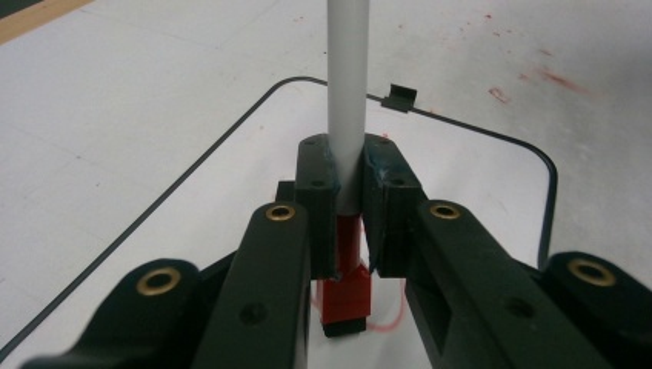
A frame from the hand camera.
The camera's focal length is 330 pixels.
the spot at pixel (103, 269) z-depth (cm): 13.4
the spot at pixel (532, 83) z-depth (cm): 21.1
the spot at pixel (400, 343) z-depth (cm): 11.4
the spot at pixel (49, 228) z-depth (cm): 15.0
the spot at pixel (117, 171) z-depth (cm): 17.1
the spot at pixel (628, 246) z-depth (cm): 13.9
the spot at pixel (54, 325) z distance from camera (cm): 12.1
